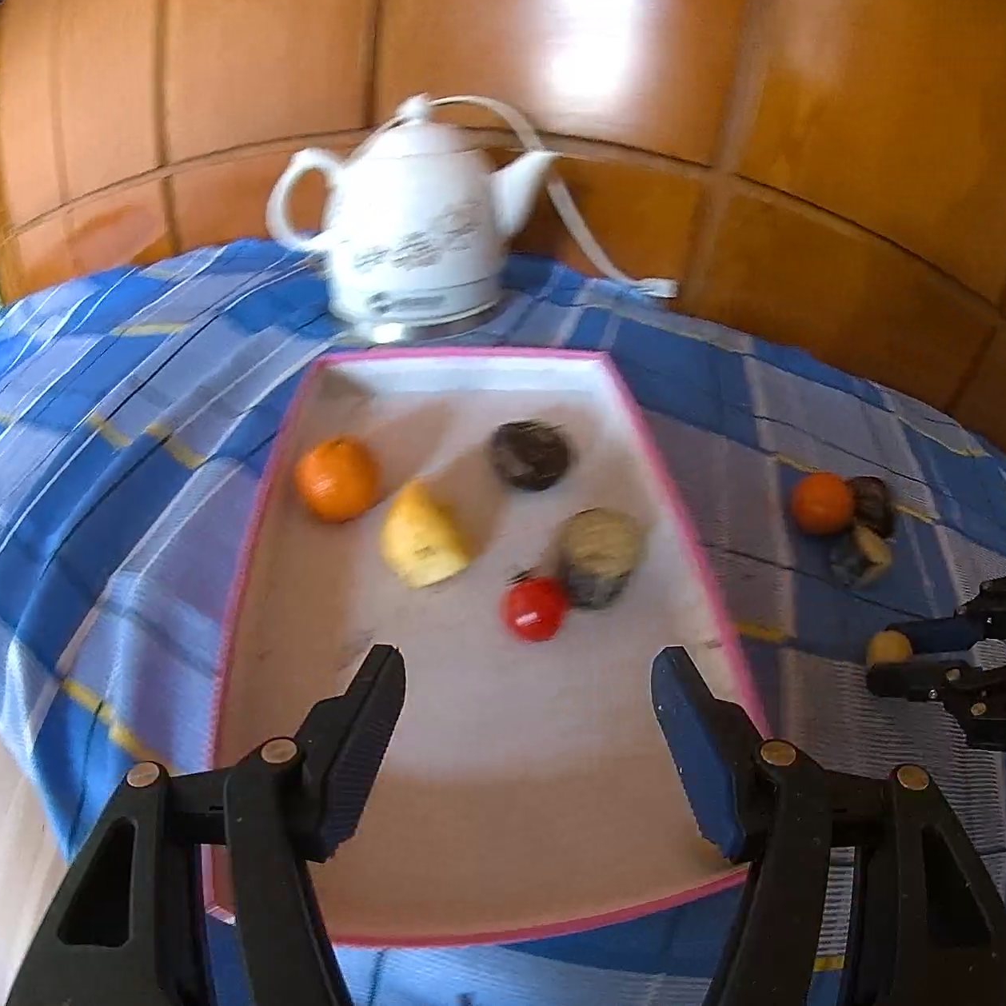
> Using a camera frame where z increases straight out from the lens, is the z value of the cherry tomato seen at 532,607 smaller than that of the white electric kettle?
Yes
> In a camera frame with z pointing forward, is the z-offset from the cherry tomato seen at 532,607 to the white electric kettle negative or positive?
Positive
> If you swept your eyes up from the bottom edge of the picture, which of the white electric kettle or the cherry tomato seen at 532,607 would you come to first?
The cherry tomato
